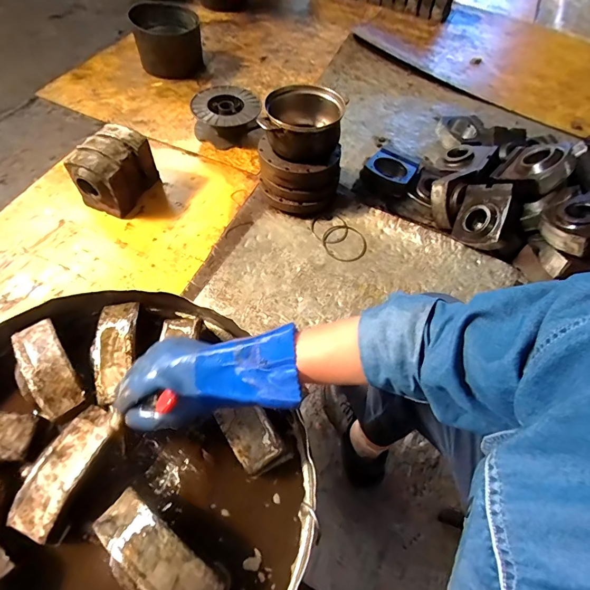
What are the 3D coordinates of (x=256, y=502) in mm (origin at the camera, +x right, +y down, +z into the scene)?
(-55, 295, 538)

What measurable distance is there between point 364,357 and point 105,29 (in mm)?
2220

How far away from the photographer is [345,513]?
811 millimetres

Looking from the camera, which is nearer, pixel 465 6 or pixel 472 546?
pixel 472 546

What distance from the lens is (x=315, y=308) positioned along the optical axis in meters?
1.07

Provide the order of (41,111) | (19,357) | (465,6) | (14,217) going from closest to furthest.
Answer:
(19,357) → (14,217) → (41,111) → (465,6)

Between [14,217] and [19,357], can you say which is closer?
[19,357]

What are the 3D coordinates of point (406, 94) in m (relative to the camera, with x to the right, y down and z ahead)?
(0.464, -0.836, 1.578)

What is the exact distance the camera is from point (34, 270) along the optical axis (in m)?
1.11

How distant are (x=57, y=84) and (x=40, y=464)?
5.527 feet

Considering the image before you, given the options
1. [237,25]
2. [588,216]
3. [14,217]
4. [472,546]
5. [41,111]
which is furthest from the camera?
[237,25]

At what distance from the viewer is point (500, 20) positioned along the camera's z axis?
221.5 cm

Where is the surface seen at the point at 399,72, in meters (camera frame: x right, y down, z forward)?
(0.446, -0.947, 1.615)

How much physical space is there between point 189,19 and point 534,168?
146.2 cm

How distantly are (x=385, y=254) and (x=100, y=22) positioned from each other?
6.255 feet

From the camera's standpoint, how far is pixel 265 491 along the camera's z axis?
54.7 cm

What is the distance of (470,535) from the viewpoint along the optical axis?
0.884 feet

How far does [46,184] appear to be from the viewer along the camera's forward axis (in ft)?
4.18

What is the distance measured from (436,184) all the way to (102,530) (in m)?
1.18

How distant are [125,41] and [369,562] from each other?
2190mm

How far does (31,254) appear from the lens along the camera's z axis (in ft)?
3.74

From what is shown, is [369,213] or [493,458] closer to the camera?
[493,458]

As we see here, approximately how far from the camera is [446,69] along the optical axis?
173.9 centimetres
